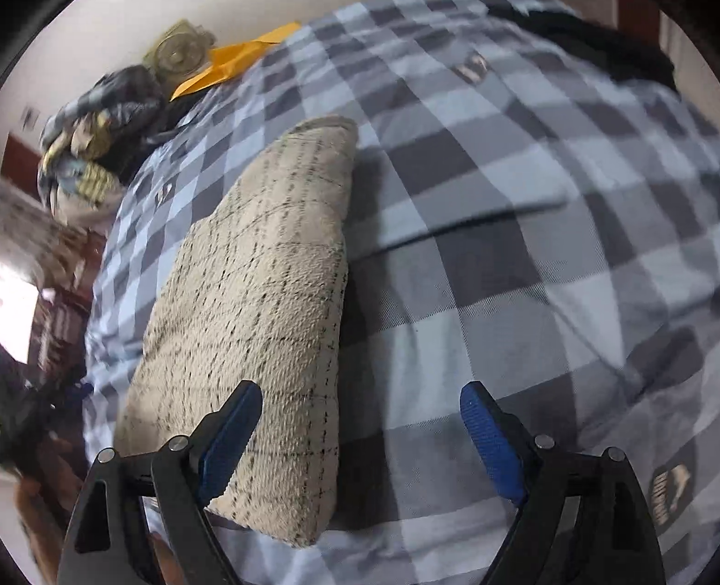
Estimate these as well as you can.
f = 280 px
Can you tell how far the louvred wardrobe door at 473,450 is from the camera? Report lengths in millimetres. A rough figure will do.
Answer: louvred wardrobe door not visible
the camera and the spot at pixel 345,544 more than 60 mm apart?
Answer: yes
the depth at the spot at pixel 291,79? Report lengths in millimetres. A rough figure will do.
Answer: 368
